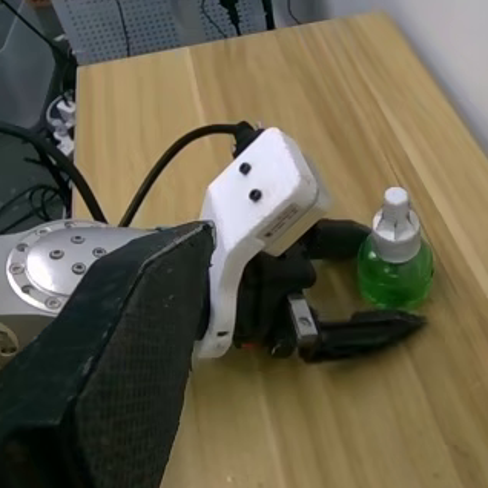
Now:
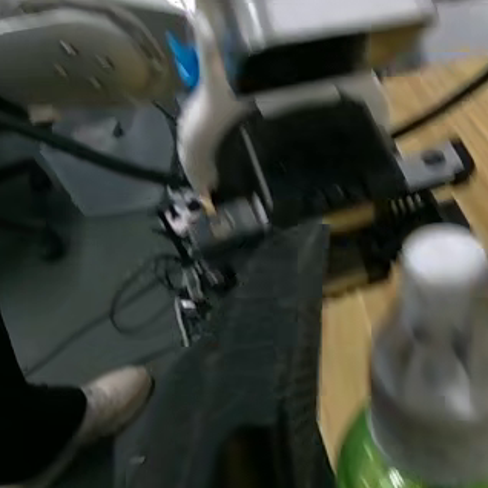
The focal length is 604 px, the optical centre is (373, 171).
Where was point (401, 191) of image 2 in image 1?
moved
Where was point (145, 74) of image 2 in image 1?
moved
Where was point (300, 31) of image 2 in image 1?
moved
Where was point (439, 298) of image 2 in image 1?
moved
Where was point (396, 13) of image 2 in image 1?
moved
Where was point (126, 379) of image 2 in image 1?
out of view
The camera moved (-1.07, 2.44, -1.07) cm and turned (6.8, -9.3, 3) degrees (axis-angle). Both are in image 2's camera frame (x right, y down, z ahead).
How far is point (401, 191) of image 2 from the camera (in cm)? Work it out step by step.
In image 1: it moved, so can't triangulate
Estimated depth ≈ 15.2 cm
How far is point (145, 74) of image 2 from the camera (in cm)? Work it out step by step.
In image 1: it moved, so can't triangulate
Estimated depth ≈ 21.9 cm
